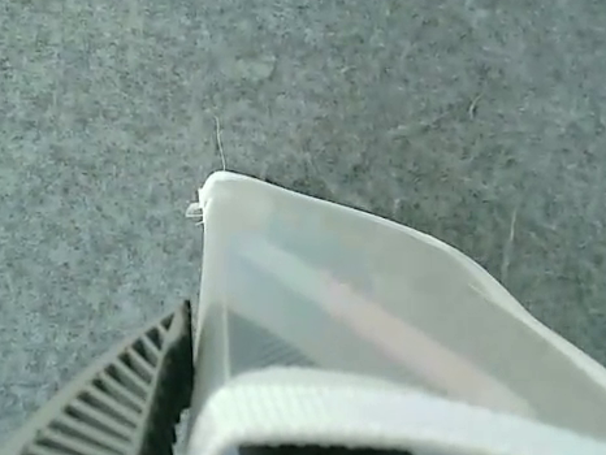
What's the range from the camera to the pouch at [402, 332]? (in cm) Use a full sentence. The pouch at [402, 332] is at a depth of 23.7 cm.
need distance the point at [376, 410] to the pouch at [402, 332]
(in cm) Reply in plain English. Straight-line distance, the point at [376, 410] to the pouch at [402, 332]: 15.1 cm.
Does the point at [455, 129] lie farther from the camera than the point at [263, 436]? Reply YES or NO. YES
Can you tell how much farther the camera is from the point at [492, 61] than from the point at [376, 410]? (in cm) Use a full sentence. Along the optical axis, the point at [492, 61] is offset behind the point at [376, 410] by 17.6 cm.
